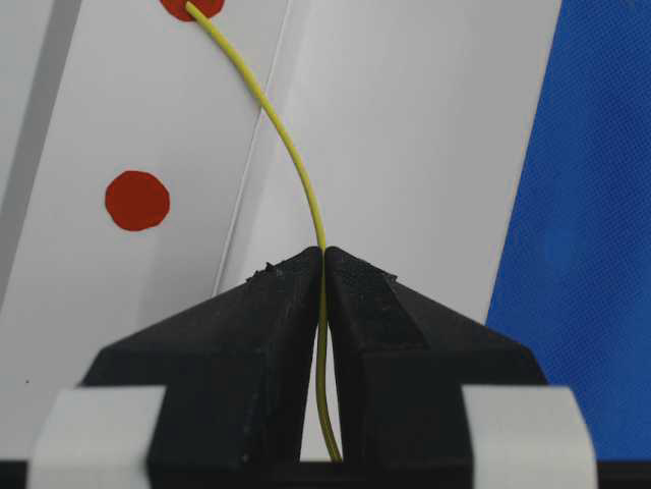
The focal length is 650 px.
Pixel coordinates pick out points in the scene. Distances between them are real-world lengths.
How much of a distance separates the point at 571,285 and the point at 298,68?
113mm

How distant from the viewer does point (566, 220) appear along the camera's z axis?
212mm

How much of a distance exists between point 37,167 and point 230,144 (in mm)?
51

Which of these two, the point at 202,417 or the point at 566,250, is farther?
the point at 566,250

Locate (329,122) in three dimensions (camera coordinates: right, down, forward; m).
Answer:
(0.004, -0.035, 0.194)

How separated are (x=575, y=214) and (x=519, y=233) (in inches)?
0.80

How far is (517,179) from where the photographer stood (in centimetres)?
20.8

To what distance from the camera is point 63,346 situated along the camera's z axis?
0.171 metres

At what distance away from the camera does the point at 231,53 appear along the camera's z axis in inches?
6.70

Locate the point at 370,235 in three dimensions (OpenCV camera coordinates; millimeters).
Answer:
(17, -1, 199)

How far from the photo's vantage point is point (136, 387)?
0.228ft

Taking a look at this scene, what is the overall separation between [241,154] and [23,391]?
85 mm

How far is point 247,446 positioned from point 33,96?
141 millimetres

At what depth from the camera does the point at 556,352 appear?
0.213 m

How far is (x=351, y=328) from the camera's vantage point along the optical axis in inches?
3.72

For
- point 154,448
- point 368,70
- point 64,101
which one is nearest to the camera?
point 154,448

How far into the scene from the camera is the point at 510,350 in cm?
7.5

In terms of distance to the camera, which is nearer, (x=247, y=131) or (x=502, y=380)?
(x=502, y=380)

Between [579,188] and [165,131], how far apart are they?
13.4 centimetres

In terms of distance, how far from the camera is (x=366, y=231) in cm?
19.8

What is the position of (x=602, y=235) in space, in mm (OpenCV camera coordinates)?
(95, -1, 214)

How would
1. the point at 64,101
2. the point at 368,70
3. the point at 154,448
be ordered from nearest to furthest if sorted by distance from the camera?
the point at 154,448
the point at 64,101
the point at 368,70
